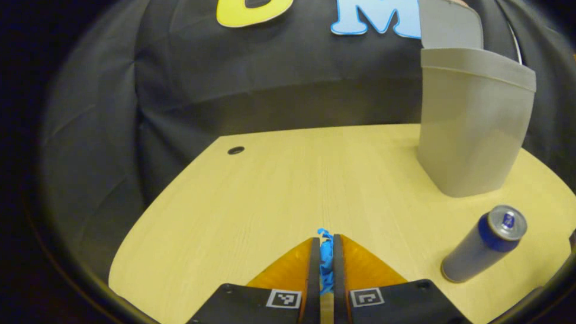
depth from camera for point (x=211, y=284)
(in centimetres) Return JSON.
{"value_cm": 22}
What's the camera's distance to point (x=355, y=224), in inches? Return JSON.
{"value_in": 11}
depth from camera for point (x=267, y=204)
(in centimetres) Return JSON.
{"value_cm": 37}
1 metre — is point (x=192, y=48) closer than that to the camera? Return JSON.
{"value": true}
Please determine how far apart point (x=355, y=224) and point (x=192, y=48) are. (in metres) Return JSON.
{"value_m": 0.88}
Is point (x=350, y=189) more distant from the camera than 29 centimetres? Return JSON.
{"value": true}
